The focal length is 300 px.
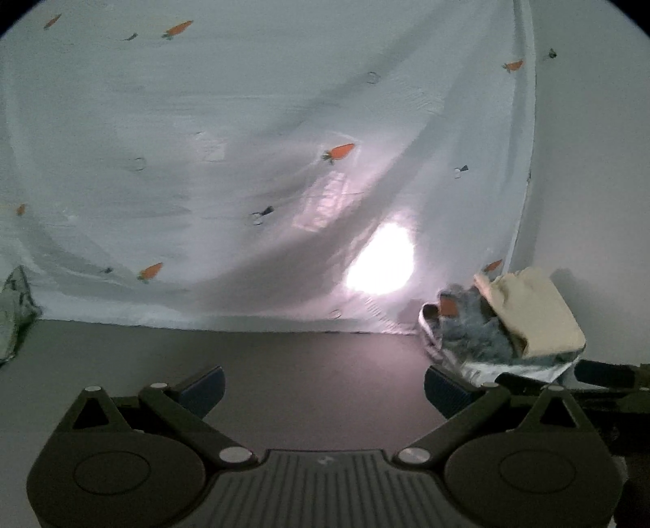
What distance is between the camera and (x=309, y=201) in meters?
0.64

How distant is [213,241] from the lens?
630mm

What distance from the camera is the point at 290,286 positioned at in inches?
28.00

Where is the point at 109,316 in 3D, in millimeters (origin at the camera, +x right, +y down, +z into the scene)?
(-560, 83, 617)

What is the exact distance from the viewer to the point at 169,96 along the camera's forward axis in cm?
48.3

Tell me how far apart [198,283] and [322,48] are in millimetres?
598

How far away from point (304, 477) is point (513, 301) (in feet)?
2.02

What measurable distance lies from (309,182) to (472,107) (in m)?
0.45

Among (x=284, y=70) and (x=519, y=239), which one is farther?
(x=519, y=239)

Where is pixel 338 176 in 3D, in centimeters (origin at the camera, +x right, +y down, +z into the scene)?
(1.8, -23.0, 62.4)

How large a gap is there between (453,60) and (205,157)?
0.62 meters

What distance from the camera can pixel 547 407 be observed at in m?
0.07

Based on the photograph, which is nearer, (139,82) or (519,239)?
(139,82)

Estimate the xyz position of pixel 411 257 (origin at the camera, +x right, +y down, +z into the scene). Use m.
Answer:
(0.202, -0.064, 0.733)

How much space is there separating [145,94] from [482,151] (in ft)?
2.63

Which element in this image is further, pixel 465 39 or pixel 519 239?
pixel 519 239

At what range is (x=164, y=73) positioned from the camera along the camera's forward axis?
45.7 cm

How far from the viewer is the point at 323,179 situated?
24.51 inches

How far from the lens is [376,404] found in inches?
19.27

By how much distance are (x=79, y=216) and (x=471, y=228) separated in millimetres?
984

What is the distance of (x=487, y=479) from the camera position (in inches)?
1.77
